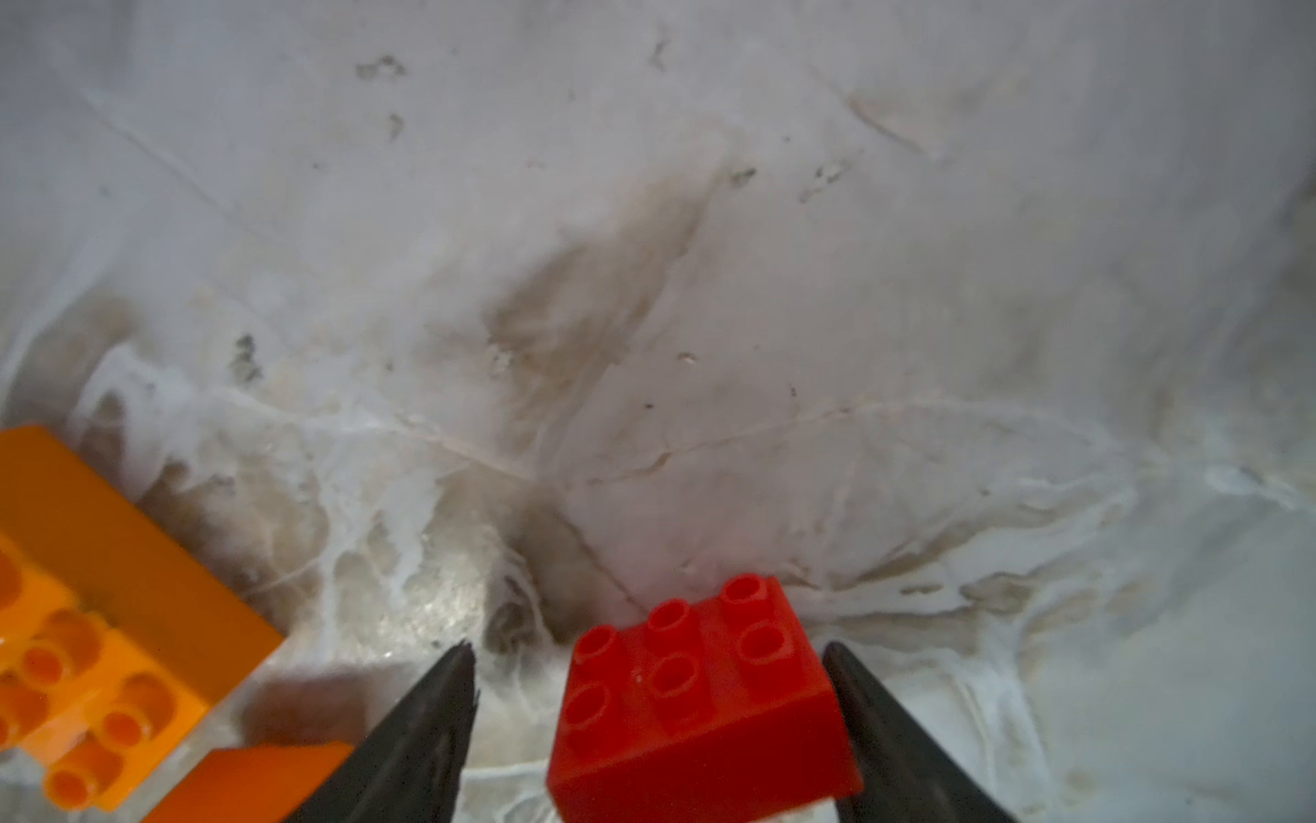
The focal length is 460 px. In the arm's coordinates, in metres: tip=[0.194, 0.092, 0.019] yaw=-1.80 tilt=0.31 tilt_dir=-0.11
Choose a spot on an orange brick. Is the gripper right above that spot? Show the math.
Orange brick: at (130, 641)
Spot straight below the gripper: (642, 670)
Gap right in the picture ≈ -0.090 m
Gap up in the picture ≈ 0.014 m
Picture right, in the arm's axes = (cos(yaw), sin(yaw)) = (cos(-1.80), sin(-1.80)) = (-0.227, -0.974)
Picture up, in the arm's axes = (-sin(yaw), cos(yaw)) = (0.974, -0.227)
Move = gap right × picture right + gap up × picture up = -0.090 × (-0.227, -0.974) + 0.014 × (0.974, -0.227) = (0.034, 0.084) m
Goal = tip + move = (0.194, 0.092) + (0.034, 0.084) = (0.228, 0.176) m
Length of the move = √(0.034² + 0.084²) = 0.091 m
Lined up (within 0.02 m)? 0.091 ≥ 0.02, so no
